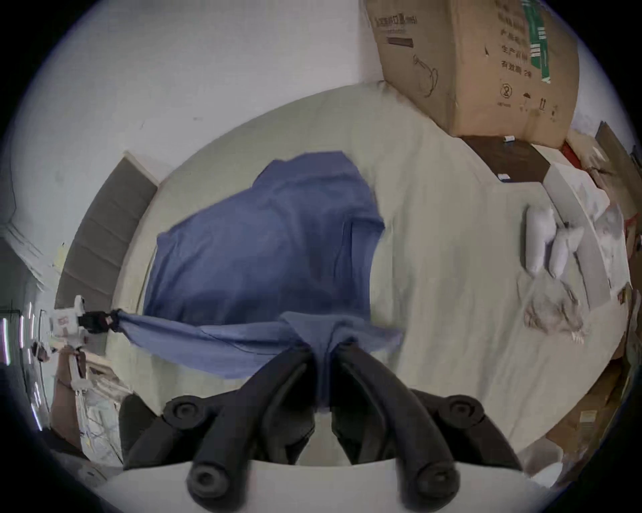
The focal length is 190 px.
Query: For my depth test, please say which of pixel column 405, row 193 and pixel column 174, row 233 is the farther object.
[A] pixel column 174, row 233
[B] pixel column 405, row 193
Result: [A] pixel column 174, row 233
Query: Can you tell how far pixel column 463, row 153 is from the camera?
[A] 28.5 cm
[B] 13.8 cm
Result: [A] 28.5 cm
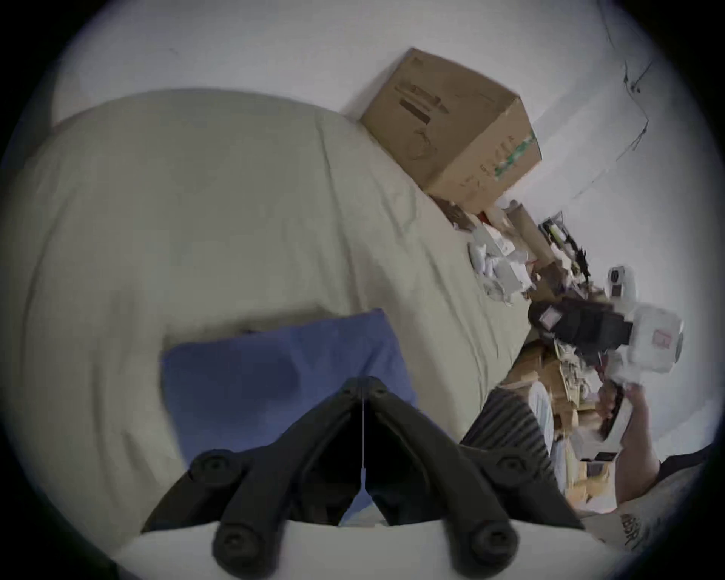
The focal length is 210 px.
Query: For my depth test, please say which of pixel column 440, row 357 and pixel column 425, row 432 is the farther object.
[A] pixel column 440, row 357
[B] pixel column 425, row 432
Result: [A] pixel column 440, row 357
Query: Can you tell how far pixel column 291, row 119 is from the camera?
[A] 46.9 cm
[B] 22.9 cm
[C] 196.8 cm
[D] 96.1 cm
Result: [A] 46.9 cm
